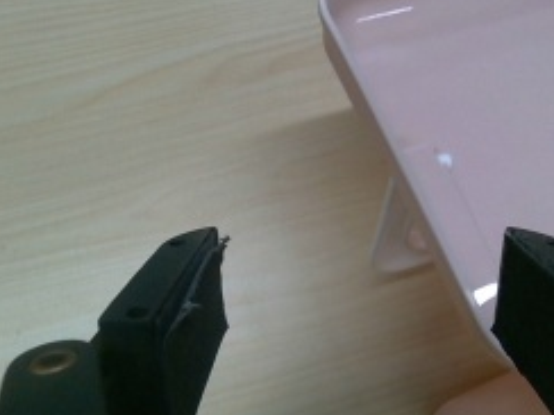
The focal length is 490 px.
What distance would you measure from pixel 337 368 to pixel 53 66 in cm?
21.2

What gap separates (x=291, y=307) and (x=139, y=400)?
17.5 centimetres

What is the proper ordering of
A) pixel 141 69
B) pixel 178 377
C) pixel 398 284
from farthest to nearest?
pixel 141 69 > pixel 398 284 > pixel 178 377

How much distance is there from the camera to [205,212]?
25.3 cm

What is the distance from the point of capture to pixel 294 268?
248 millimetres

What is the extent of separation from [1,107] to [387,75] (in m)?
0.19

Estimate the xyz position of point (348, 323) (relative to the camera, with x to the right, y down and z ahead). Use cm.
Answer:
(3.6, 5.8, 24.2)

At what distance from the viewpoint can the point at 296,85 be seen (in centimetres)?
27.9

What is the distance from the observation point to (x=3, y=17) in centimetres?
27.4

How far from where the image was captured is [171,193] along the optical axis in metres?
0.25

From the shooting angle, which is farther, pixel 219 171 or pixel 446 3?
pixel 219 171

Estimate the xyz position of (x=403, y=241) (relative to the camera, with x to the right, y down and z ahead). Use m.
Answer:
(0.067, 0.018, 0.257)

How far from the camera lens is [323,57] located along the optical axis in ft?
0.94

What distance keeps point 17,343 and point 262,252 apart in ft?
0.39

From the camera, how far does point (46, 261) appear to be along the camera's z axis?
23.9 centimetres

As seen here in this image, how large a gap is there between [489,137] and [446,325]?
0.325 ft

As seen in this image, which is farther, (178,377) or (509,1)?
(509,1)

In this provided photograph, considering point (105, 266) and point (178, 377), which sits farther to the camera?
point (105, 266)

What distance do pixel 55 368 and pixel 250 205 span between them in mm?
193

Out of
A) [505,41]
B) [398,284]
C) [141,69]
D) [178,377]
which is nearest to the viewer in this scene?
[178,377]

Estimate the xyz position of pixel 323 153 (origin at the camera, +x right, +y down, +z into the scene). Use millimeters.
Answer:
(26, -29, 268)

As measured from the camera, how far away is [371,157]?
0.885 feet

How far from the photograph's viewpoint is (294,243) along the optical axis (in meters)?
0.25
